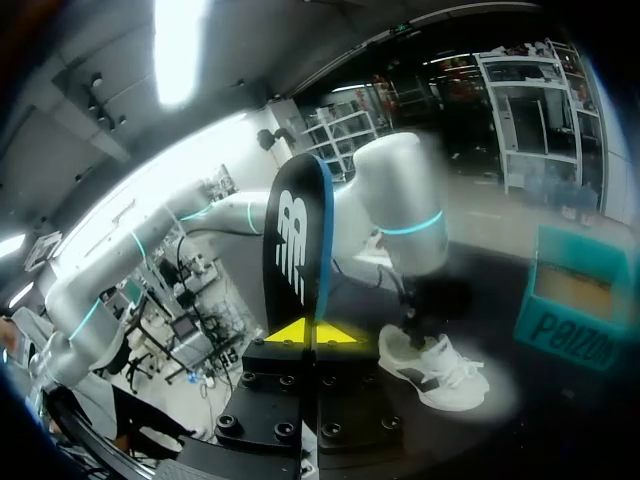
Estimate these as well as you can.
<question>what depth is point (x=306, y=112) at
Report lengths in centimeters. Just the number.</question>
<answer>469.9</answer>
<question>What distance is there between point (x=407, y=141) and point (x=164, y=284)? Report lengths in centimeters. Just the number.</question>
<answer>221.9</answer>
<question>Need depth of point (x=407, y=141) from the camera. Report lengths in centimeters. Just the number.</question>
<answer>21.7</answer>
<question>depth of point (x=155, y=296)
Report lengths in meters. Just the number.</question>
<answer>1.807</answer>
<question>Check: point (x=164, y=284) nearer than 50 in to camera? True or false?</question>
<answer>false</answer>
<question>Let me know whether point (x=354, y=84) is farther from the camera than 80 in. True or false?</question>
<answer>true</answer>
